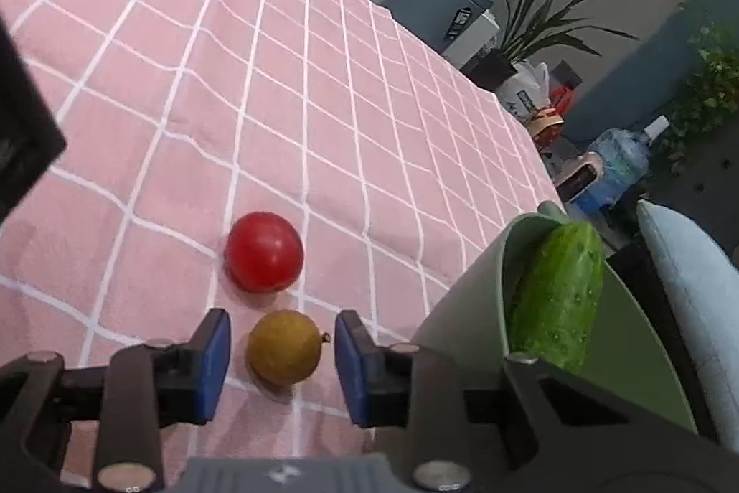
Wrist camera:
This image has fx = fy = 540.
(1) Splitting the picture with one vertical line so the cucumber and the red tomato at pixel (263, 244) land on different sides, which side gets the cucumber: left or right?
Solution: right
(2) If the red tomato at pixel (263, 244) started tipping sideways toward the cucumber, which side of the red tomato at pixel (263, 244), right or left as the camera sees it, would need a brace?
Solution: right
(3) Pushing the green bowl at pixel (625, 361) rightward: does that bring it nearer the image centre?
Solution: no
